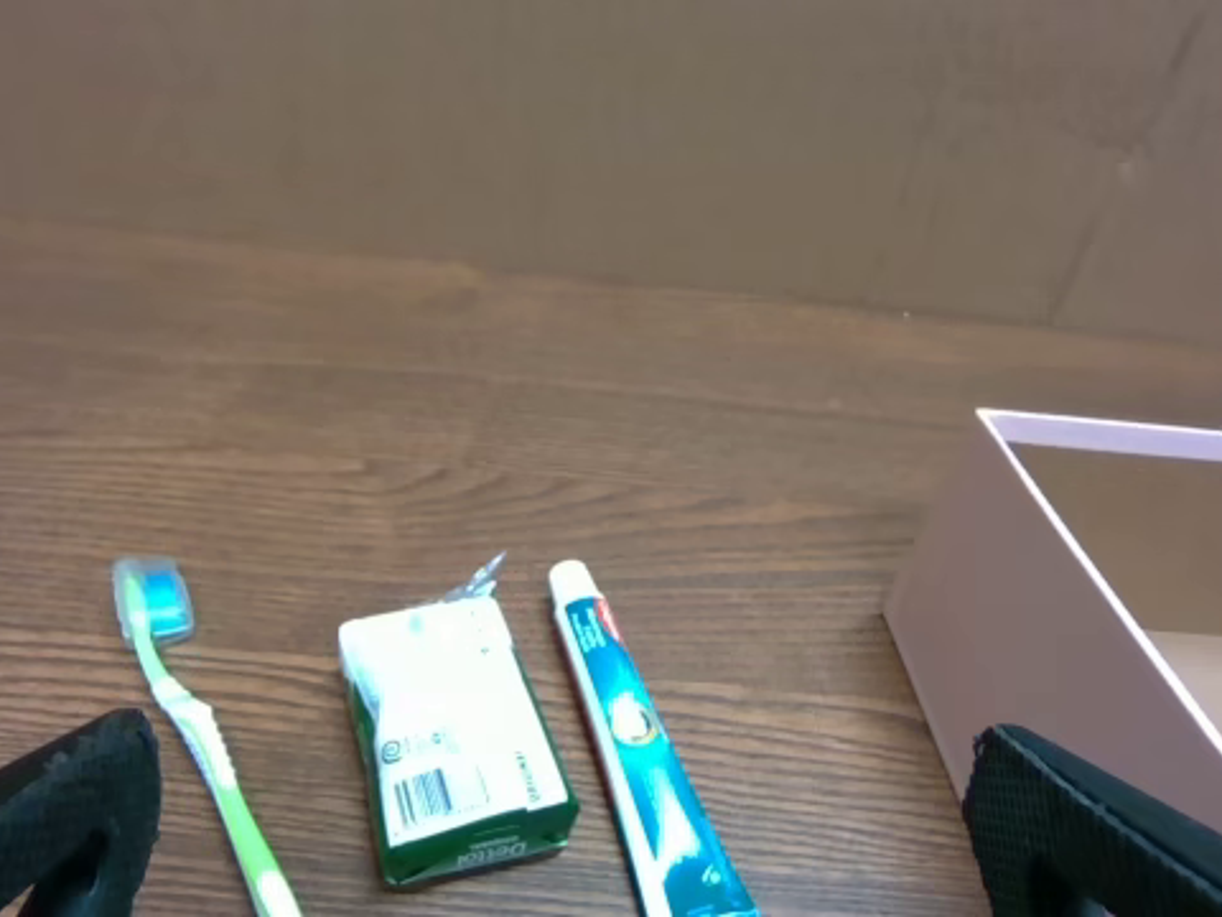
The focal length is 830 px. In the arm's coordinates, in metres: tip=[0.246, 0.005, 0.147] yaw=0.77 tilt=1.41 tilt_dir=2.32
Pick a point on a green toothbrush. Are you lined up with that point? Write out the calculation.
Green toothbrush: at (151, 597)
Going straight down, the gripper lands: below the picture
Error right in the picture ≈ -0.137 m
Error up in the picture ≈ 0.158 m
Picture right, in the arm's axes = (cos(yaw), sin(yaw)) = (cos(0.77), sin(0.77)) = (0.718, 0.696)
Picture up, in the arm's axes = (-sin(yaw), cos(yaw)) = (-0.696, 0.718)
Move = error right × picture right + error up × picture up = -0.137 × (0.718, 0.696) + 0.158 × (-0.696, 0.718) = (-0.208, 0.018) m
Goal = tip + move = (0.246, 0.005) + (-0.208, 0.018) = (0.038, 0.023) m
Distance to move = √((-0.208)² + 0.018²) = 0.209 m
Lined up (within 0.02 m)? 0.209 ≥ 0.02, so no
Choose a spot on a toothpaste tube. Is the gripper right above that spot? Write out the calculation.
Toothpaste tube: at (665, 839)
Going straight down, the gripper lands: below the picture
Error right in the picture ≈ 0.046 m
Error up in the picture ≈ 0.076 m
Picture right, in the arm's axes = (cos(yaw), sin(yaw)) = (cos(0.77), sin(0.77)) = (0.718, 0.696)
Picture up, in the arm's axes = (-sin(yaw), cos(yaw)) = (-0.696, 0.718)
Move = error right × picture right + error up × picture up = 0.046 × (0.718, 0.696) + 0.076 × (-0.696, 0.718) = (-0.020, 0.087) m
Goal = tip + move = (0.246, 0.005) + (-0.020, 0.087) = (0.226, 0.092) m
Distance to move = √((-0.020)² + 0.087²) = 0.089 m
Lined up (within 0.02 m)? 0.089 ≥ 0.02, so no
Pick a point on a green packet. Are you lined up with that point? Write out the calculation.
Green packet: at (474, 803)
Going straight down, the gripper lands: below the picture
Error right in the picture ≈ -0.010 m
Error up in the picture ≈ 0.074 m
Picture right, in the arm's axes = (cos(yaw), sin(yaw)) = (cos(0.77), sin(0.77)) = (0.718, 0.696)
Picture up, in the arm's axes = (-sin(yaw), cos(yaw)) = (-0.696, 0.718)
Move = error right × picture right + error up × picture up = -0.010 × (0.718, 0.696) + 0.074 × (-0.696, 0.718) = (-0.059, 0.046) m
Goal = tip + move = (0.246, 0.005) + (-0.059, 0.046) = (0.187, 0.051) m
Distance to move = √((-0.059)² + 0.046²) = 0.075 m
Lined up (within 0.02 m)? 0.075 ≥ 0.02, so no
